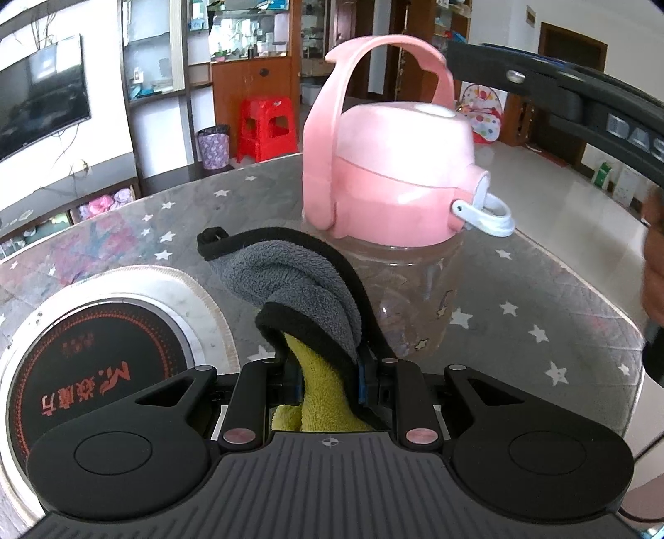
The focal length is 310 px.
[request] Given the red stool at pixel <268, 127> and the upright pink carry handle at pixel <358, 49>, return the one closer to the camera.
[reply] upright pink carry handle
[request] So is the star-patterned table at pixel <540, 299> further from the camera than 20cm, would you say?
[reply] Yes
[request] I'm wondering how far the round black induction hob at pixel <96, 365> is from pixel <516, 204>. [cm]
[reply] 269.3
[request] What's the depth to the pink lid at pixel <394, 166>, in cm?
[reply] 13.2
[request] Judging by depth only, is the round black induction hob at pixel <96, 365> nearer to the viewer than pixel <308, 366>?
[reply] No
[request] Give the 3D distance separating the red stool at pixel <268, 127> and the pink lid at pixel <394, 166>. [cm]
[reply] 211.7
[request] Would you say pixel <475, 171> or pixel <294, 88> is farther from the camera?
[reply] pixel <294, 88>
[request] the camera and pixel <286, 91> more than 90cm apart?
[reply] Yes
